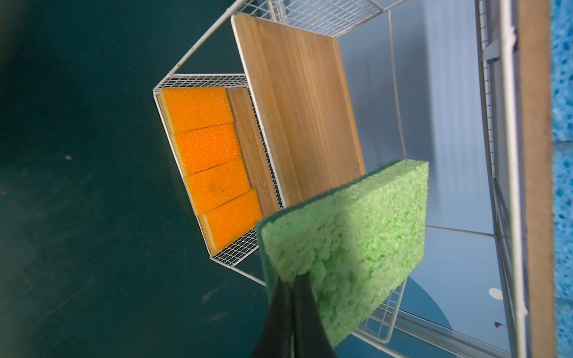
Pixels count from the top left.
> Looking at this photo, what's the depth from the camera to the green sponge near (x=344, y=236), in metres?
0.093
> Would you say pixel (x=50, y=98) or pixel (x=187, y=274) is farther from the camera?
pixel (x=187, y=274)
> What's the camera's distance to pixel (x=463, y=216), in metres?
0.414
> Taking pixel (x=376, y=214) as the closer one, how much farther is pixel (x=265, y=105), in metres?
0.085
